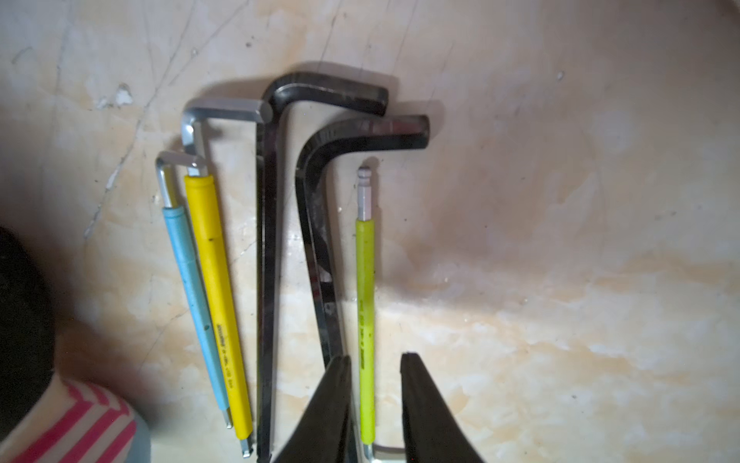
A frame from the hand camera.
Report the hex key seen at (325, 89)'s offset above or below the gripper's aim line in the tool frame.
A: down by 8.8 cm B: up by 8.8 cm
B
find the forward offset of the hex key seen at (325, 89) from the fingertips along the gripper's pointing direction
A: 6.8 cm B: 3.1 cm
B
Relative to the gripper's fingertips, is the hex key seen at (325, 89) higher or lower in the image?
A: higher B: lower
A
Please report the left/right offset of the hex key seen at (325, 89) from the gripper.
left by 1.6 cm
